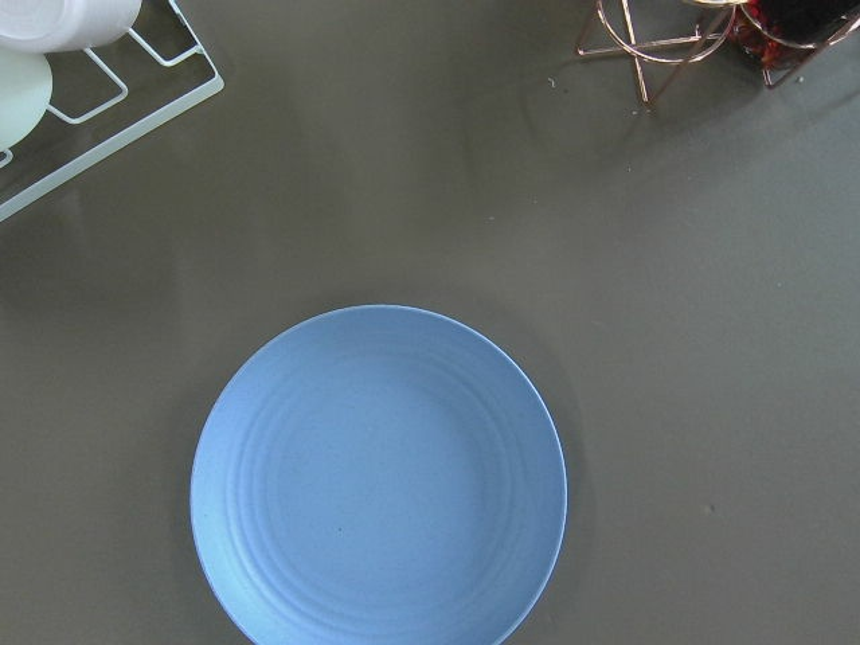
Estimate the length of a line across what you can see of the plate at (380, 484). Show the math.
Actual size: about 22.5 cm
Edges: (192, 475), (565, 475)
Apparent size = 565 - 192 = 373 px
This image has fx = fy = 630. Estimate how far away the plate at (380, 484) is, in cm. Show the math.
Distance = focal length * actual size / apparent size = 630 * 22.5 / 373 = 38.0 cm
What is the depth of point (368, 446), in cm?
40.0
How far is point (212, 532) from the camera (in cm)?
37.5
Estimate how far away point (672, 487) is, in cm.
40.2
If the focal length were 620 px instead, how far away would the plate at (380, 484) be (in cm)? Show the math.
Distance = focal length * actual size / apparent size = 620 * 22.5 / 373 = 37.4 cm
